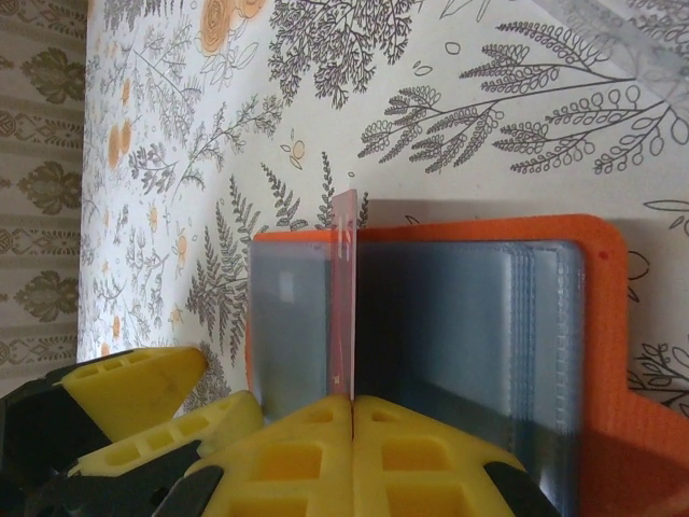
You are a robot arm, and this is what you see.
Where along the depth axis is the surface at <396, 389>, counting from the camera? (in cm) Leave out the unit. 11.6
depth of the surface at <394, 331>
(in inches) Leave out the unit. 4.6
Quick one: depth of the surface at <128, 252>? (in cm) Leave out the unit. 34.1
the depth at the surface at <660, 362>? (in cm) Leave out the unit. 7.8
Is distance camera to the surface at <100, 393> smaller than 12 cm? nope
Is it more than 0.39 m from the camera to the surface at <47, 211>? yep
